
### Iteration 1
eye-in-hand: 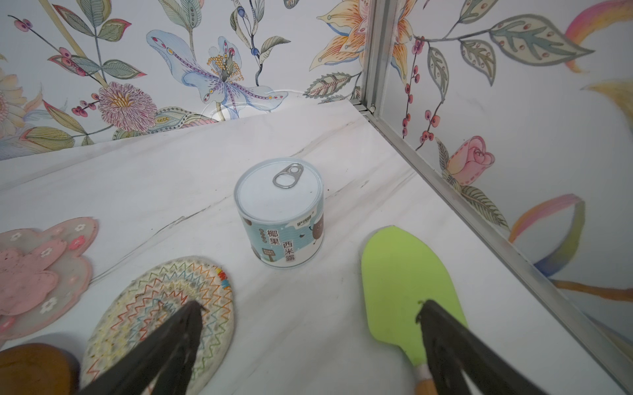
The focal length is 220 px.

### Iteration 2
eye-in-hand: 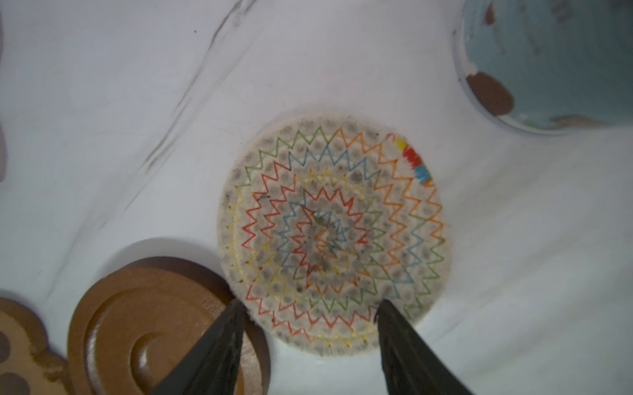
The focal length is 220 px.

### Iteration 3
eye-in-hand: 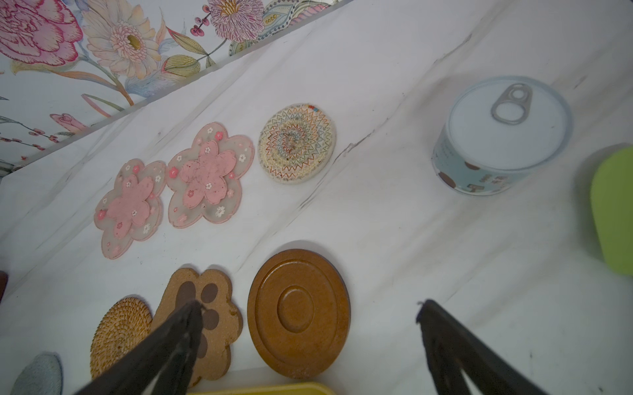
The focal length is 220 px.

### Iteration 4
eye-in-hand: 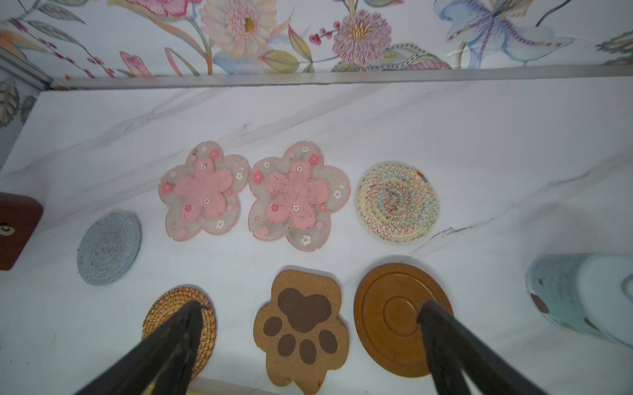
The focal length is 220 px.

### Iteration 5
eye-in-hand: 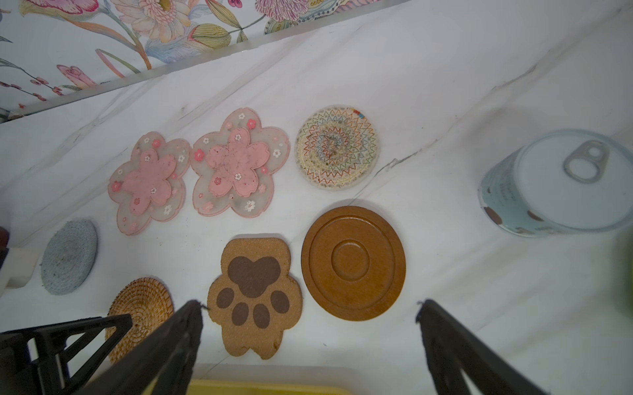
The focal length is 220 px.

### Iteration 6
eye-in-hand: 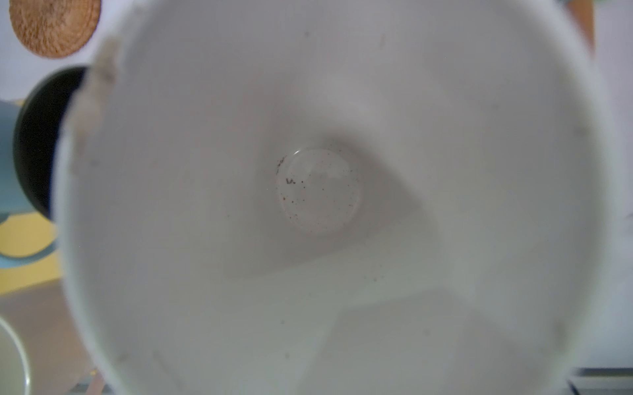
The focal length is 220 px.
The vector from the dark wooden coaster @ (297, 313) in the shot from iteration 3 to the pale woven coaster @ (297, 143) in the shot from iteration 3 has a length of seven inches.
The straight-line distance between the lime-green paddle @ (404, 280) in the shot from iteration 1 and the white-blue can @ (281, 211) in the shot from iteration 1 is four inches.
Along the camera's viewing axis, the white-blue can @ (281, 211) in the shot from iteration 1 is seven inches out.
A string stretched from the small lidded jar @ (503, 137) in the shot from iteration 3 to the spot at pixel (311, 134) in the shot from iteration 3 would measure seven inches.
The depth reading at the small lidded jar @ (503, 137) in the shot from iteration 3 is six inches.
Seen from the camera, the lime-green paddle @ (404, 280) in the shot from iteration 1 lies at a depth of seven inches.
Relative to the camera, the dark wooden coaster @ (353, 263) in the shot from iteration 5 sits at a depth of nine inches.
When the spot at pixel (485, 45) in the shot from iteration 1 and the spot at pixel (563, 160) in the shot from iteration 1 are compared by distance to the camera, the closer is the spot at pixel (563, 160) in the shot from iteration 1.
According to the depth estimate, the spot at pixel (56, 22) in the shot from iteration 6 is nine inches from the camera.
